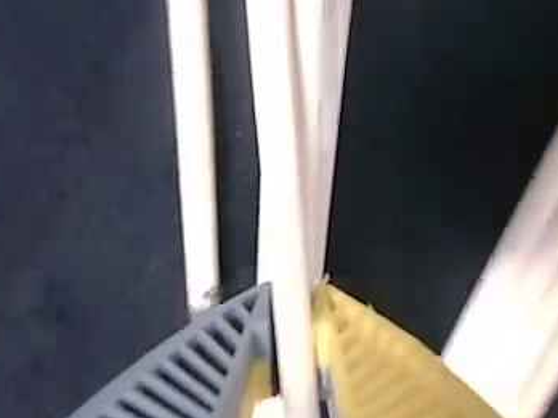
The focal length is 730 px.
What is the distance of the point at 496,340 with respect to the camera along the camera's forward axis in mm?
139

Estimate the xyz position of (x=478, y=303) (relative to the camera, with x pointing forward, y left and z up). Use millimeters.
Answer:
(135, -37, -18)

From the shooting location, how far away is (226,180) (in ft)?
0.422

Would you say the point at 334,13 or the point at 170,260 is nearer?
the point at 334,13

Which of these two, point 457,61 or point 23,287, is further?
point 23,287

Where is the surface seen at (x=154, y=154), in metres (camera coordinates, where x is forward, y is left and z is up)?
(0.128, 0.021, 0.009)

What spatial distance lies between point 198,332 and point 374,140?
0.043 m

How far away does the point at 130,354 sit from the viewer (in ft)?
0.482

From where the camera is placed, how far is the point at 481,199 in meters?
0.127

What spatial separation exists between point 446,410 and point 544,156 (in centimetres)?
4.9

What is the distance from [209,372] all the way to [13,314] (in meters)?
0.055

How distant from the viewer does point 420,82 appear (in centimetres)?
11.8

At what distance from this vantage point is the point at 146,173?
0.129 m

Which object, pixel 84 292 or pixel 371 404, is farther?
pixel 84 292

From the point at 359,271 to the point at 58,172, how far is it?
5.7cm

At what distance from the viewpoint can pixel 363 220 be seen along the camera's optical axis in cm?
13.0

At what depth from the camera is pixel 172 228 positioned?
0.134 metres

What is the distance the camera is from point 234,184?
129 millimetres

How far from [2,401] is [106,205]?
0.052 metres

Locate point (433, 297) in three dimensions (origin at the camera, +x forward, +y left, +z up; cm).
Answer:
(13.7, -2.9, -1.7)
